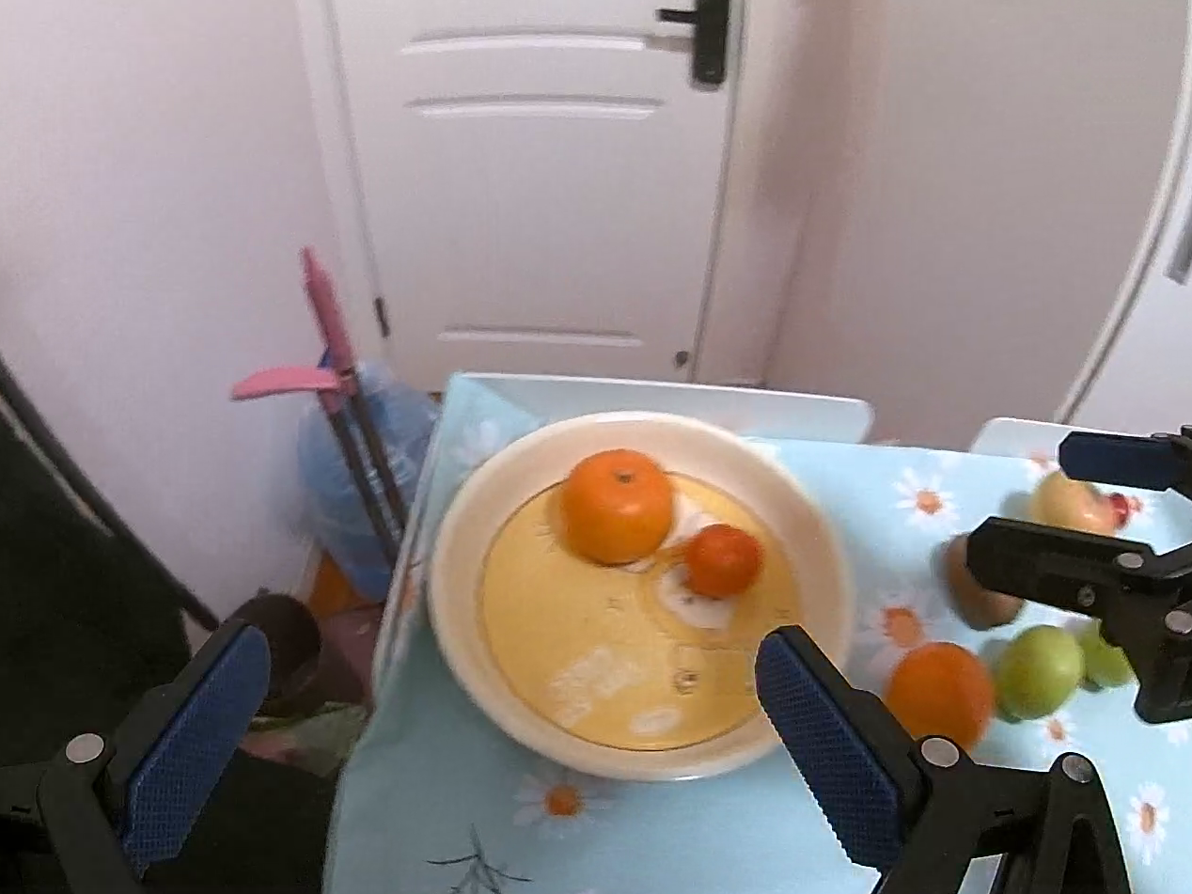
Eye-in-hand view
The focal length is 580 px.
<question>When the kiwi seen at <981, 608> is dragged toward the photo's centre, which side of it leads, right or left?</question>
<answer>left</answer>
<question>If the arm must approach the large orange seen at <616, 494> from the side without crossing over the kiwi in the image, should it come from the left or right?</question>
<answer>left</answer>
